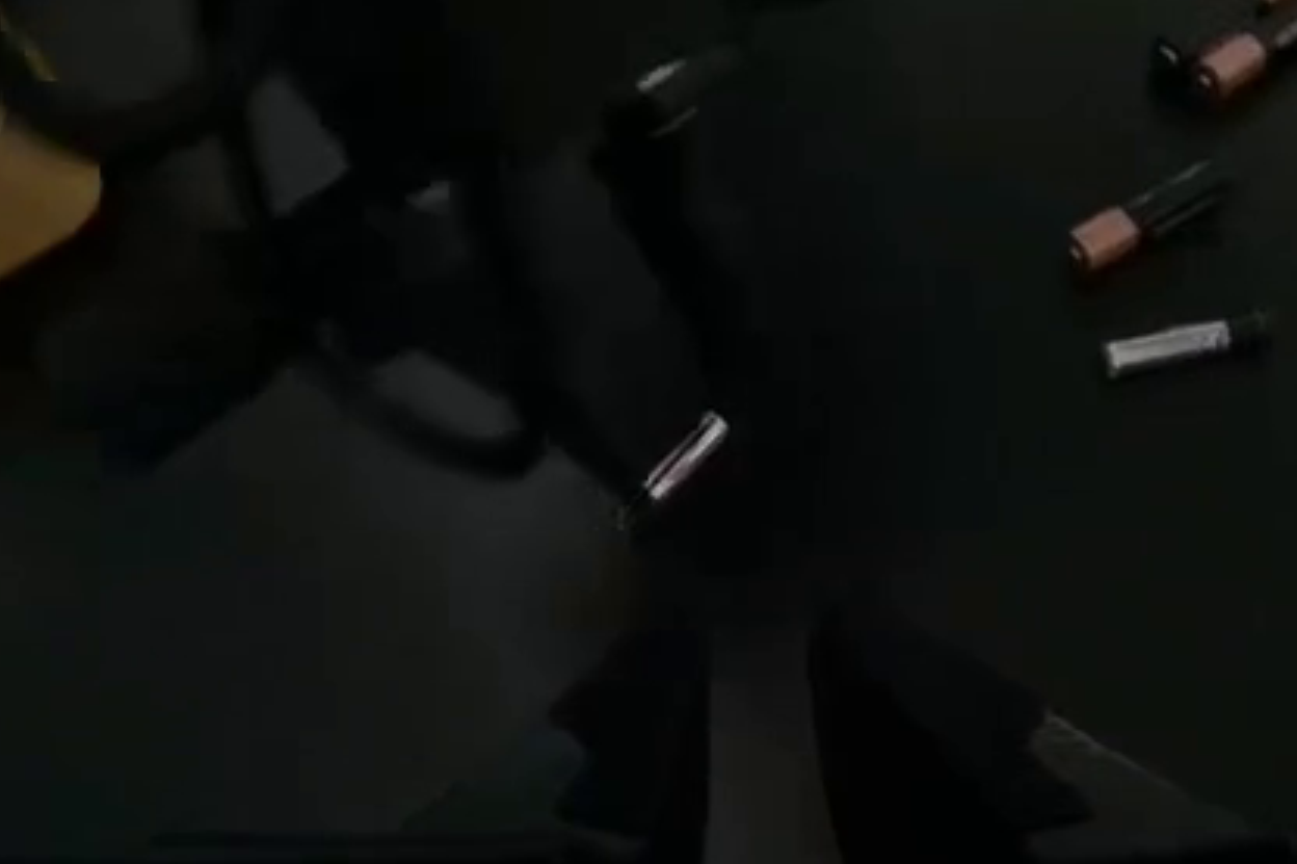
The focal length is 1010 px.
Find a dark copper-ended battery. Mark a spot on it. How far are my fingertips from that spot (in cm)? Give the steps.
Where the fingertips would meet: at (755, 620), depth ≈ 10.9 cm
Dark copper-ended battery: at (1186, 198), depth ≈ 28.9 cm
Forward = object depth - fingertip depth = 28.9 - 10.9 = 18.0 cm
Right of the fingertips ≈ 14.2 cm
Down from the fingertips ≈ -9.0 cm
Straight-line distance = √(forward² + right² + down²) = √(18.0² + 14.2² + (-9.0)²) = 24.6 cm
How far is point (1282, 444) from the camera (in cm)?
26.7
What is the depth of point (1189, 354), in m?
0.277
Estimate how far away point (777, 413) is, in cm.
30.6
